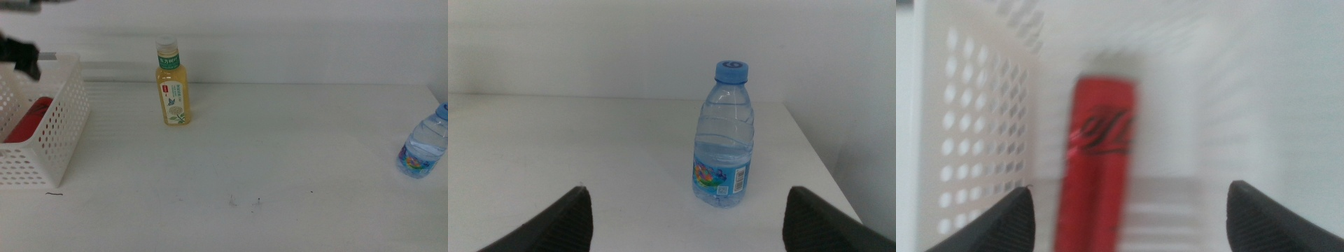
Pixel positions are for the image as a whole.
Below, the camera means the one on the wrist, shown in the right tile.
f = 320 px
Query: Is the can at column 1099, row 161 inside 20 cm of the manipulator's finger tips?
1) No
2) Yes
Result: 2)
